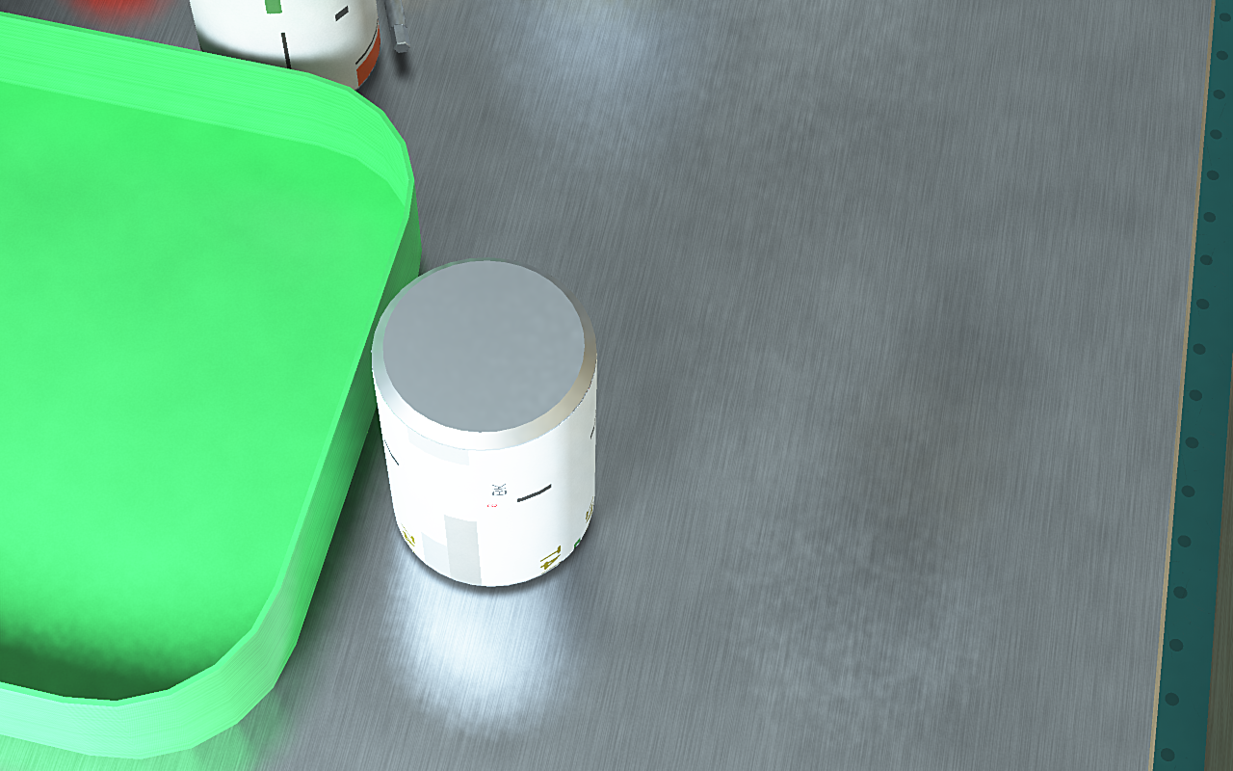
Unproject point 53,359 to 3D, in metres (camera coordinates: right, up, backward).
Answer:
(-0.215, 0.010, -0.834)

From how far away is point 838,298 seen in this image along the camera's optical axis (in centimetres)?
85.8

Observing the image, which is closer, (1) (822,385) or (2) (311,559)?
(2) (311,559)

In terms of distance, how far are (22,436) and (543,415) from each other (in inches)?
9.03

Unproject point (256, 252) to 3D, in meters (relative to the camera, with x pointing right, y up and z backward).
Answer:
(-0.142, 0.053, -0.861)

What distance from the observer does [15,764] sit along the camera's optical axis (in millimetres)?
755

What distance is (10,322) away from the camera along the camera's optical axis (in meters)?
0.843

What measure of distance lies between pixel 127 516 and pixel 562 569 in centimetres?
16.0

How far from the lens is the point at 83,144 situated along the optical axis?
0.886m

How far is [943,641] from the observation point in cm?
78.4

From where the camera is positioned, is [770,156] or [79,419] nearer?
[79,419]

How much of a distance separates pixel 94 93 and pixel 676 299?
0.834 ft

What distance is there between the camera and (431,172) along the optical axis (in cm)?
88.6

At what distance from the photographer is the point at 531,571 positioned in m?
0.784

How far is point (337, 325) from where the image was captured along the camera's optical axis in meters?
0.844

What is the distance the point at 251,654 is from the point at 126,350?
6.19 inches

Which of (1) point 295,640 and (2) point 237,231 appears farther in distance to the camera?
(2) point 237,231
